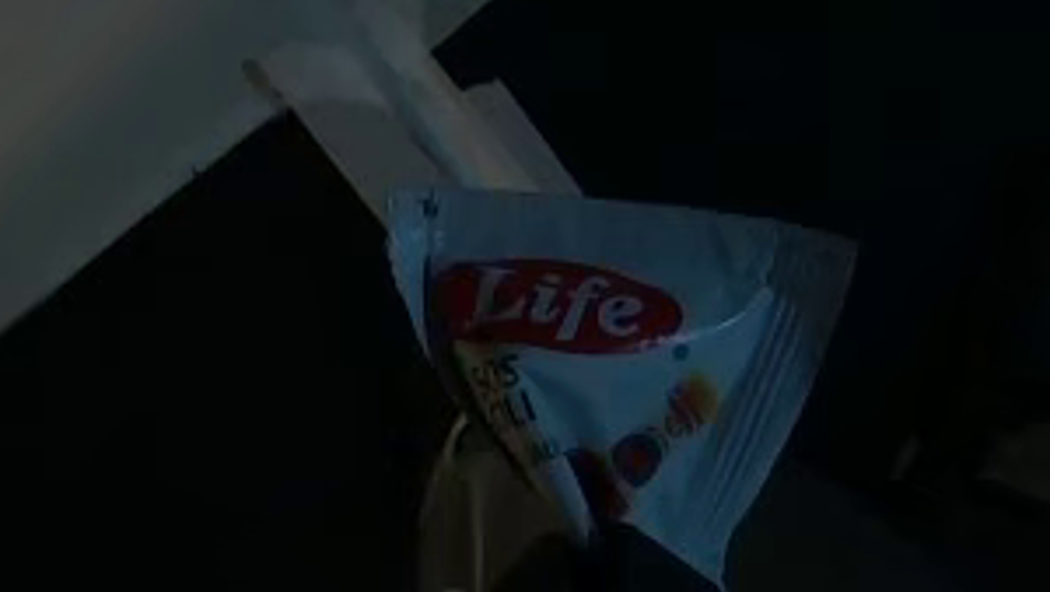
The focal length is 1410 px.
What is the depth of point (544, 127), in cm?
53.8
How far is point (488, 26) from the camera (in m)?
0.530
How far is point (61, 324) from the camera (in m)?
0.548
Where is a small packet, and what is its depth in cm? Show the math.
Position in the image: (607, 373)
Endpoints: (395, 268), (799, 417)
Size in pixels = sqrt((799 - 395)^2 + (417 - 268)^2) = 431 px
Real size: about 3.9 cm
Depth = focal length * real size / size in pixels = 1410 * 3.9 / 431 = 12.8 cm
